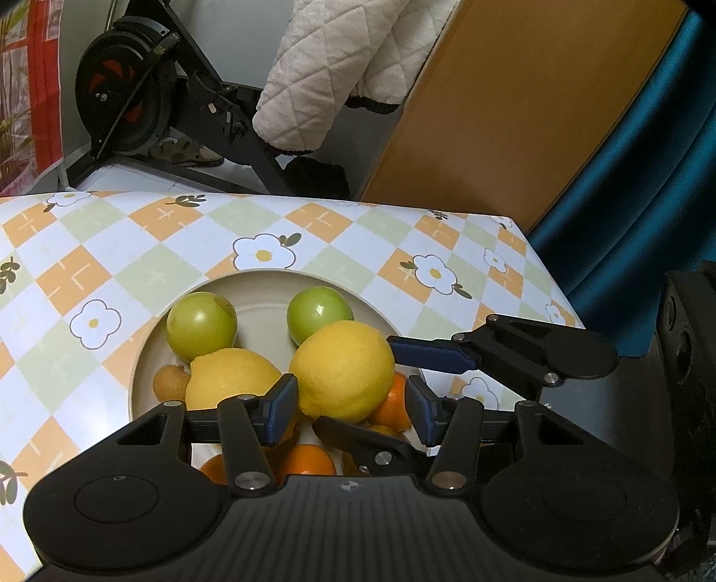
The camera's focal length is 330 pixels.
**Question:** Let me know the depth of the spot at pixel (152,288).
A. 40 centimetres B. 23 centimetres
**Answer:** B.

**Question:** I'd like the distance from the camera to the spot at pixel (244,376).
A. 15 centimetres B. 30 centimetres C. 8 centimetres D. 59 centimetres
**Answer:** A.

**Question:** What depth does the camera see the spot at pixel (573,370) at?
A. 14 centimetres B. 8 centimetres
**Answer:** A.

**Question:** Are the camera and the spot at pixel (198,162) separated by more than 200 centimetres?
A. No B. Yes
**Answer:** A.

